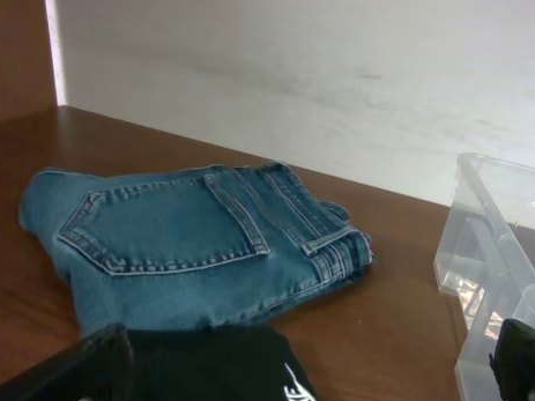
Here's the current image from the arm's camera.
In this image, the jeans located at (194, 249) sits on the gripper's left.
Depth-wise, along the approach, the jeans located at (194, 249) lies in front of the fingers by 7.6 in.
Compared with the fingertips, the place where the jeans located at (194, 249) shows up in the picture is higher.
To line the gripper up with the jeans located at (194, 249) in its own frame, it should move 4.0 in left and 3.7 in down.
